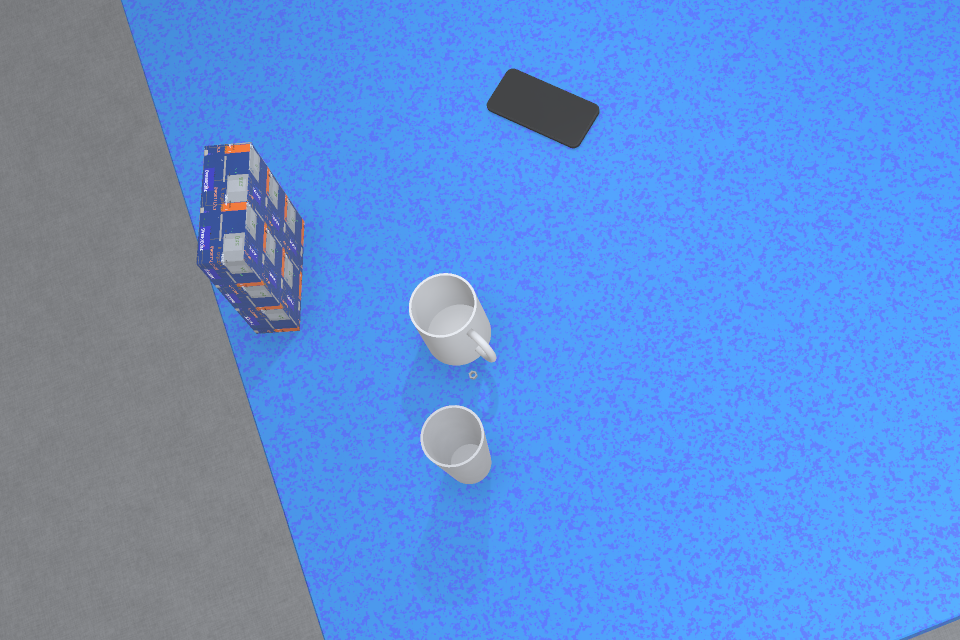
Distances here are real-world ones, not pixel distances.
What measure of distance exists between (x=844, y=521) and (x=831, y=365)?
0.636 feet

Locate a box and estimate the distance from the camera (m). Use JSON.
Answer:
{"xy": [250, 238], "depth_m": 1.951}

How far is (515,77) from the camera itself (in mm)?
2204

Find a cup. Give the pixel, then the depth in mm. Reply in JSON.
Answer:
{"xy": [457, 443], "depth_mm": 2021}

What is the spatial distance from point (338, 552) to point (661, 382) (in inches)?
17.66

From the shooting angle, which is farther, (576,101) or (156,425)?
(156,425)

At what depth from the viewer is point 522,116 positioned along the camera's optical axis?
2181mm

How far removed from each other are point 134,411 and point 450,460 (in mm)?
1290

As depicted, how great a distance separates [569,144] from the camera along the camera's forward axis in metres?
2.153

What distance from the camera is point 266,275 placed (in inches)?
78.93

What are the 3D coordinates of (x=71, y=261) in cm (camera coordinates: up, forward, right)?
(11.8, 330.0, -82.1)

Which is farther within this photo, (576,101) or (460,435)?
(576,101)

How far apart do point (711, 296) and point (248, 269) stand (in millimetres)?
573

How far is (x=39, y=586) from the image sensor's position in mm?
3057

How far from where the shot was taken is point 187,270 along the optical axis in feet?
10.643

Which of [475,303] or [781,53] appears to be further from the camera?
[781,53]

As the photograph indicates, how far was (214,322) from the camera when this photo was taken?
3191mm

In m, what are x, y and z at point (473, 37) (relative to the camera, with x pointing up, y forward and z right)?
(0.387, 2.249, -0.009)

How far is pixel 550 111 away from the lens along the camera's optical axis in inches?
85.65
